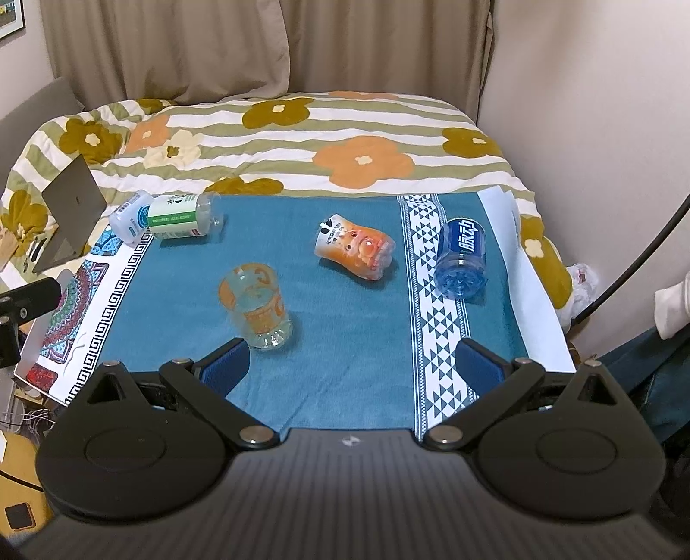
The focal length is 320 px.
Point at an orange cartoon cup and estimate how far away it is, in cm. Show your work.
Pixel: (362, 250)
Edges: (319, 229), (390, 264)
Apparent span = sqrt((390 - 319)^2 + (264 - 229)^2) = 79 px
Physical span ≈ 9.3 cm
Distance from the camera = focal length * physical span / apparent span = 320 * 9.3 / 79 = 37.7 cm
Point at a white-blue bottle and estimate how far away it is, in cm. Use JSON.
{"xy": [128, 222], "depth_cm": 40.8}
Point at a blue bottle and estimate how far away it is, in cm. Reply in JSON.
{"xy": [461, 255], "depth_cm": 35.2}
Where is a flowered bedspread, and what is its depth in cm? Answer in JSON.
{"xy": [336, 142], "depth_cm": 96.5}
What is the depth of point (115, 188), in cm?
86.4
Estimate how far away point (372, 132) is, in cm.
100.2
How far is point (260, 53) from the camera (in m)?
1.124
